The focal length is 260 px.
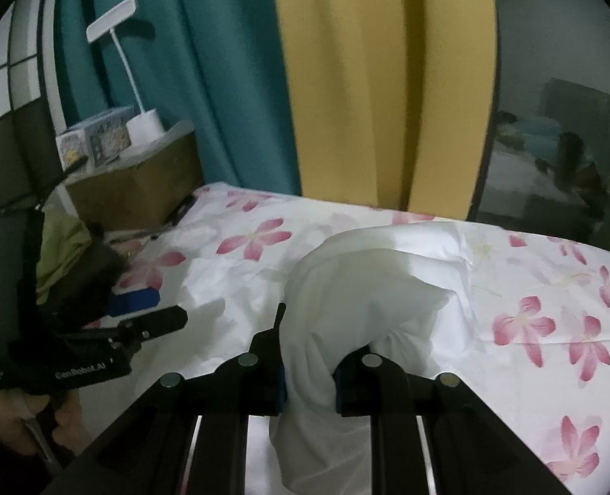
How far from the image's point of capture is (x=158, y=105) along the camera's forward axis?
1.377 ft

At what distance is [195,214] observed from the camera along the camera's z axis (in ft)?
1.37

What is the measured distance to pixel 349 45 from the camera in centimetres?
21.1

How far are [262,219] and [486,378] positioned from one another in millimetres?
358

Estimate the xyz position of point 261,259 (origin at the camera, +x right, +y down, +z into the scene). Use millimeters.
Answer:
(-54, 16, 317)

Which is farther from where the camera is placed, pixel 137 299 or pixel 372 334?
pixel 137 299

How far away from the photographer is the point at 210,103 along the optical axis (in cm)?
34.5

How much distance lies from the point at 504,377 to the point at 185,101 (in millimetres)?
587

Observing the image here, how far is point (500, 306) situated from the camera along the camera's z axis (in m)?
0.22

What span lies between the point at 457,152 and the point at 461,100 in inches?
2.92

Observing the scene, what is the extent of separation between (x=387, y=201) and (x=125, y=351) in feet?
1.27

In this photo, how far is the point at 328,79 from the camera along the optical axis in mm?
257

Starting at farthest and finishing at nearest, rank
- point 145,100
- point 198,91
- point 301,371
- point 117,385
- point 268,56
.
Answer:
point 145,100, point 198,91, point 268,56, point 117,385, point 301,371

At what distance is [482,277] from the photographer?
25.4 cm

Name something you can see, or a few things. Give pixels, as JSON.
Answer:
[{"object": "window", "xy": [558, 148]}, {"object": "white garment", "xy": [376, 280]}, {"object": "sheet", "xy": [558, 325]}, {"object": "dark olive cloth", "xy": [62, 255]}]

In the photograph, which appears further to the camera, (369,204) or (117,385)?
(369,204)

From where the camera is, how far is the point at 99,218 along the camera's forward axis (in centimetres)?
38.1

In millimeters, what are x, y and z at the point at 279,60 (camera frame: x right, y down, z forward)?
(-36, -262, 286)
